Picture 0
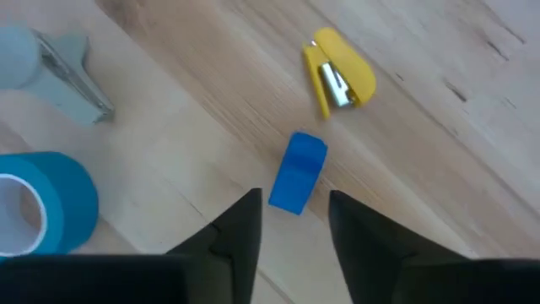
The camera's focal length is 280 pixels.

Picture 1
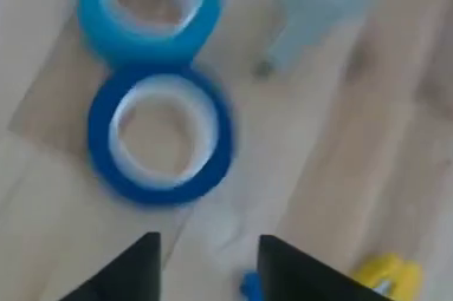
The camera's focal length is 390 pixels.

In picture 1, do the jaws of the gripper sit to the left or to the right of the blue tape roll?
right
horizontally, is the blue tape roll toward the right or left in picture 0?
left
